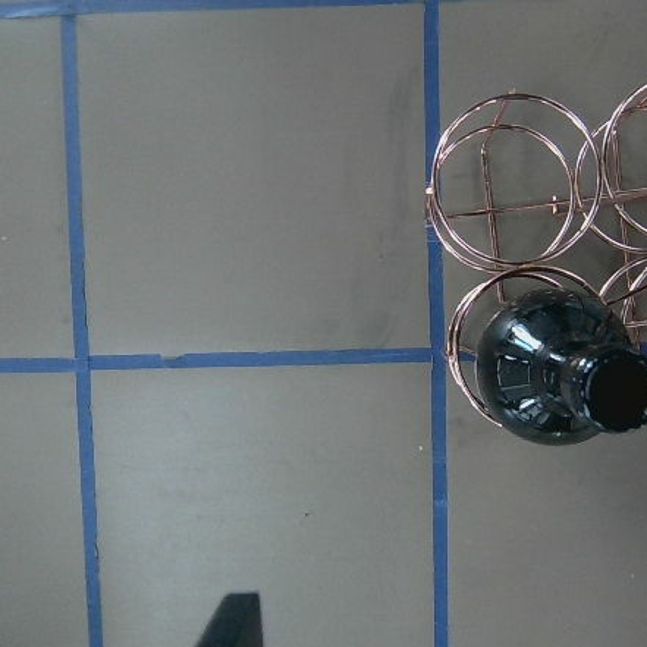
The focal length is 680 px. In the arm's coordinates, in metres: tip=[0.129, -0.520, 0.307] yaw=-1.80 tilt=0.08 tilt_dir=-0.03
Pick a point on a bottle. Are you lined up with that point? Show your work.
Bottle: pixel (562, 374)
Where the gripper would land: (441, 431)
Offset right in the image ≈ 0.040 m
Offset up in the image ≈ 0.049 m
Image right, in the arm's axes = (cos(yaw), sin(yaw)) = (cos(-1.80), sin(-1.80)) = (-0.227, -0.974)
Image up, in the arm's axes = (-sin(yaw), cos(yaw)) = (0.974, -0.227)
Move = offset right × image right + offset up × image up = 0.040 × (-0.227, -0.974) + 0.049 × (0.974, -0.227) = (0.039, -0.050) m
Goal = tip + move = (0.129, -0.520) + (0.039, -0.050) = (0.168, -0.570) m
Length of the move = √(0.039² + (-0.050)²) = 0.063 m
Lined up (within 0.02 m)? 0.063 ≥ 0.02, so no
